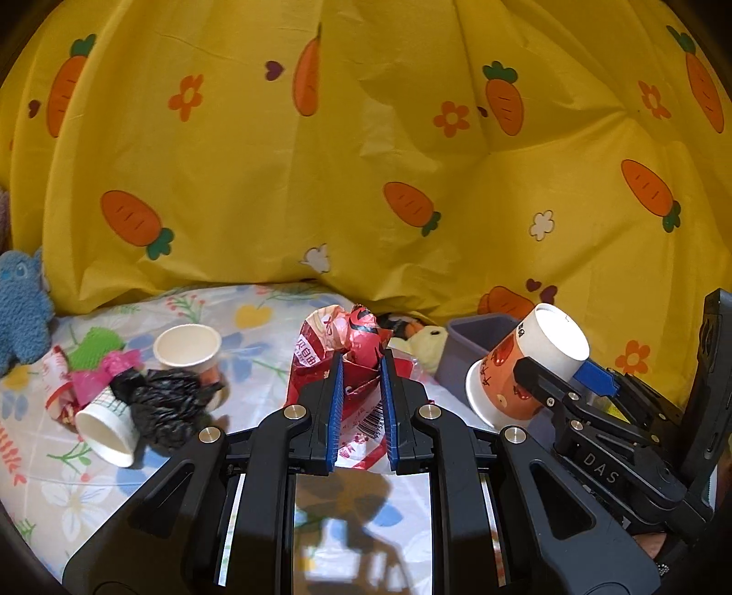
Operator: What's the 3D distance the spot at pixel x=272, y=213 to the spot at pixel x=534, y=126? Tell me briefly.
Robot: About 21.5 inches apart.
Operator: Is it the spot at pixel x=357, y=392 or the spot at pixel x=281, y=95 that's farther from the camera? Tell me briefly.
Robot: the spot at pixel x=281, y=95
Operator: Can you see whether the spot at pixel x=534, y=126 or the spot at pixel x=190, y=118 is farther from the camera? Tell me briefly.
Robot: Farther: the spot at pixel x=534, y=126
